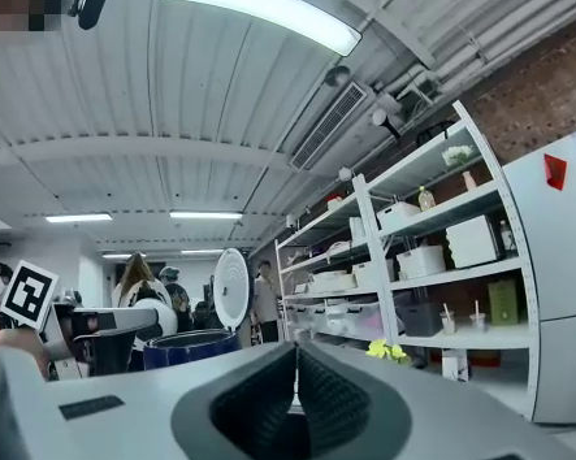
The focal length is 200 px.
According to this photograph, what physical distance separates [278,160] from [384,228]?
5.471ft

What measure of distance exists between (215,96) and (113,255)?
4.965 metres

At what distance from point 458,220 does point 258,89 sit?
2117 mm

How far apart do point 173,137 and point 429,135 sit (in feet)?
8.034

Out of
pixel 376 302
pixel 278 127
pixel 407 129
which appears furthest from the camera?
pixel 278 127

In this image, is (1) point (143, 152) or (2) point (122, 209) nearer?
(1) point (143, 152)

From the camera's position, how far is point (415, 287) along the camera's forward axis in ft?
5.306

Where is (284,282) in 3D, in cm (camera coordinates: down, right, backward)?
(89.6, -6.9, -325.4)

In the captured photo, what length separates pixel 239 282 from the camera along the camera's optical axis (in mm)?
601

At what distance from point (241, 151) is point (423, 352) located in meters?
2.969

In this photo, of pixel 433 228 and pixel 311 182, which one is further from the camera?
pixel 311 182

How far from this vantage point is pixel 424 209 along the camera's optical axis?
1184mm

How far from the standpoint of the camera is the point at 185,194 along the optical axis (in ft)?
10.250

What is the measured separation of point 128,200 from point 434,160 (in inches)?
164.88

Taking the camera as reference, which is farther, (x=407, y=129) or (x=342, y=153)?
(x=342, y=153)

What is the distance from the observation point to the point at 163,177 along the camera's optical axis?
2.578 meters

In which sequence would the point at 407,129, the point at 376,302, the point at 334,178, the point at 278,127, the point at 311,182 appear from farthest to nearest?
the point at 311,182, the point at 334,178, the point at 278,127, the point at 407,129, the point at 376,302

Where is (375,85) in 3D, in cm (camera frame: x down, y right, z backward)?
(-145.7, 84.0, -162.3)

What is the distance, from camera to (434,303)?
1.075 m

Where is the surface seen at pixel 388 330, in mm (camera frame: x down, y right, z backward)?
(766, 767, -1281)

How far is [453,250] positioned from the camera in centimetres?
95.6

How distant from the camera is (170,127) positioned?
1.857 m

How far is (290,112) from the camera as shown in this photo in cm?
195.3
